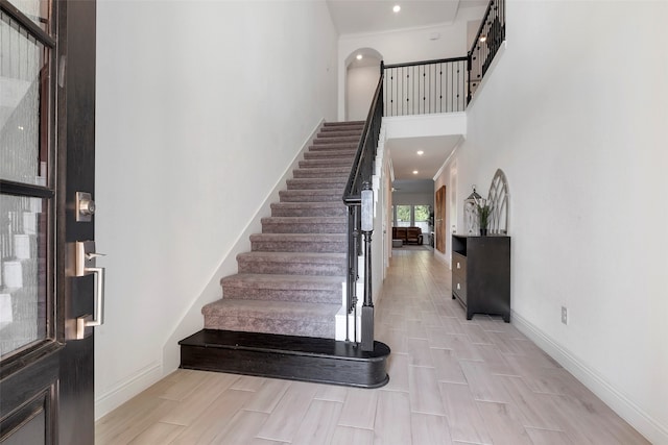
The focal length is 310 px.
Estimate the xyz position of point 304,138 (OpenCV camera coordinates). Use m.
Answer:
(-0.49, -1.40, 5.11)

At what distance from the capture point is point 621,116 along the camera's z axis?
5.34 ft

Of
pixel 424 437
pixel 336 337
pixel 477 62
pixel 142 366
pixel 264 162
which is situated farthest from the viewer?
pixel 477 62

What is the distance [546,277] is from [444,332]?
950mm

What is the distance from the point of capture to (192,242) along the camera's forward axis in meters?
2.26

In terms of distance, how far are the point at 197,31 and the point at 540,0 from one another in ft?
9.08

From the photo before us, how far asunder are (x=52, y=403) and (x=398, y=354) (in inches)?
79.9

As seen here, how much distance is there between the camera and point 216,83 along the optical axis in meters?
2.53

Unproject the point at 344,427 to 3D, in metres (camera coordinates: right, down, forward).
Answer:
(0.05, 1.00, 1.50)

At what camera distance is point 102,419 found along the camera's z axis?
1543mm

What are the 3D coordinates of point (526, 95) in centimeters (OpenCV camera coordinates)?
(176, -116, 280)

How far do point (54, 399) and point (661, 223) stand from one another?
2259 mm

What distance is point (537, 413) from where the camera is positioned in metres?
1.60

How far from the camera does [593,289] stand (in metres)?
1.84

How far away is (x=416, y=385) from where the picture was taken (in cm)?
188

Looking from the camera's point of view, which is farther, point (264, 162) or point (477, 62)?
point (477, 62)

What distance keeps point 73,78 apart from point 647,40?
7.67 feet

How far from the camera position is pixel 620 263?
1619 millimetres

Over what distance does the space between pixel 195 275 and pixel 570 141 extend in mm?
2834

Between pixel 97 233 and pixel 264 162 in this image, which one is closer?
pixel 97 233

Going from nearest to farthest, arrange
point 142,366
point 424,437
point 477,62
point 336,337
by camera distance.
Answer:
1. point 424,437
2. point 142,366
3. point 336,337
4. point 477,62

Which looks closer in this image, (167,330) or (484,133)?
(167,330)

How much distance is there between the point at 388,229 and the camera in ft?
21.7
